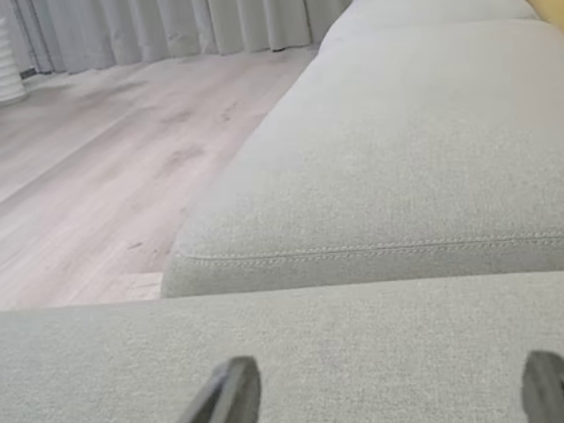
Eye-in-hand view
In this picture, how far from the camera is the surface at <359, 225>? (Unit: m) 0.631 meters.
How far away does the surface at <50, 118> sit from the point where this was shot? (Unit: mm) Its depth is about 3052 millimeters.
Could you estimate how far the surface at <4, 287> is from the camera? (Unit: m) 1.506 meters.
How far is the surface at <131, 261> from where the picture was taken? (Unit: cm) The surface at <131, 261> sits about 150.9 centimeters away.
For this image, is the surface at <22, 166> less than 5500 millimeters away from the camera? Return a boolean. True
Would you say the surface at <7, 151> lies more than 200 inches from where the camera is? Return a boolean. False
